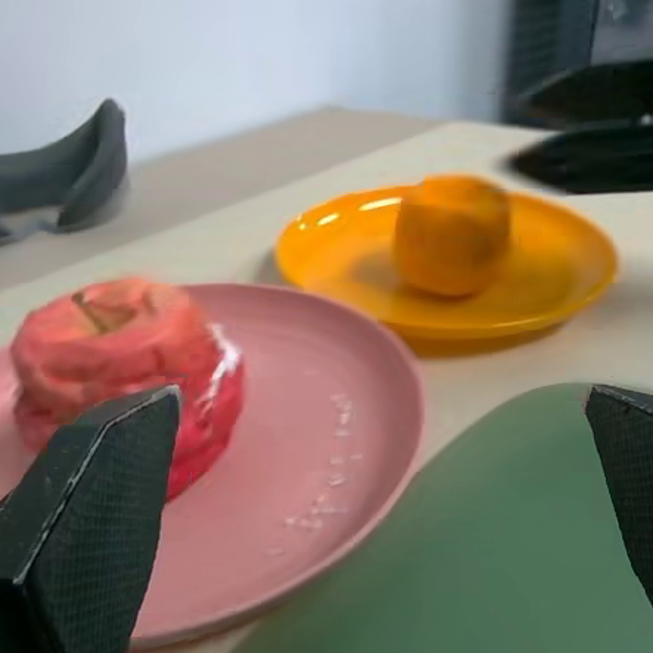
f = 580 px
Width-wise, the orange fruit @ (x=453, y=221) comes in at 0.06 meters.
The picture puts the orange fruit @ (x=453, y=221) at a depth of 0.30 meters.
